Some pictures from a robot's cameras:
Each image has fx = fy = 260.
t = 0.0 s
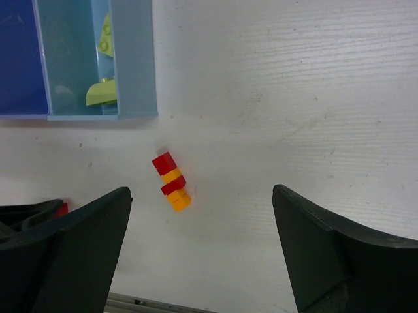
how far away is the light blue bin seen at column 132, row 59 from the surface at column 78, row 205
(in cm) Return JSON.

{"result_cm": 21.4}

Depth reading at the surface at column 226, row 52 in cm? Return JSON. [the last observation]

{"result_cm": 25.1}

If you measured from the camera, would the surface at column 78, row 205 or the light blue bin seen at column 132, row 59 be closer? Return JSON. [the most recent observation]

{"result": "light blue bin seen at column 132, row 59"}

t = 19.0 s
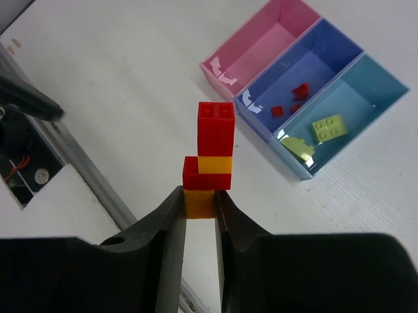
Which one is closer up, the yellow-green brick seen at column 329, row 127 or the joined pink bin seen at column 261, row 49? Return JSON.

{"result": "yellow-green brick"}

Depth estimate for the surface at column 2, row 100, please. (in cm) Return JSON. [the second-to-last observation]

{"result_cm": 26.1}

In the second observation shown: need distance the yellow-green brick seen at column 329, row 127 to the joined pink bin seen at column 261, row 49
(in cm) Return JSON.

{"result_cm": 17.3}

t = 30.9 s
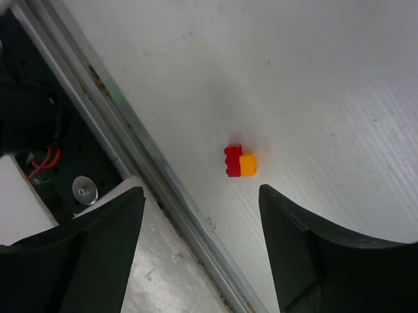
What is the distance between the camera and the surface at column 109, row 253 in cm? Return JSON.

{"result_cm": 9.8}

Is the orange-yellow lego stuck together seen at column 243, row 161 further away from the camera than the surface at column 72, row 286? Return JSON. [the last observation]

{"result": true}

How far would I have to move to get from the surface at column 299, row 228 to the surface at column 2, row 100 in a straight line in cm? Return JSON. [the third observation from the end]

{"result_cm": 30.7}

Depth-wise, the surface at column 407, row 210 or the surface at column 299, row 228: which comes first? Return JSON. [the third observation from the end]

{"result": "surface at column 299, row 228"}

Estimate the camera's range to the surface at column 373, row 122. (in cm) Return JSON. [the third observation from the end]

{"result_cm": 22.9}

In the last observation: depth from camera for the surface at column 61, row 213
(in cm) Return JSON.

{"result_cm": 28.4}

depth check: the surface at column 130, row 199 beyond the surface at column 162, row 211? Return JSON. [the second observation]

{"result": true}

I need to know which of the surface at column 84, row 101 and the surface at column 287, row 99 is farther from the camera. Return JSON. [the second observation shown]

{"result": "surface at column 84, row 101"}

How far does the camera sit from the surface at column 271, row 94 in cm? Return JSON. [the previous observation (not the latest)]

{"result_cm": 41.5}

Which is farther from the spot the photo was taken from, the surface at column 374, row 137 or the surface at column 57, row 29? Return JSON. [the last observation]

{"result": "surface at column 57, row 29"}

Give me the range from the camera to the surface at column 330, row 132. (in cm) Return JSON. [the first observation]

{"result_cm": 24.0}

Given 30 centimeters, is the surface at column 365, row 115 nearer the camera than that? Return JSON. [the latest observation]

{"result": true}

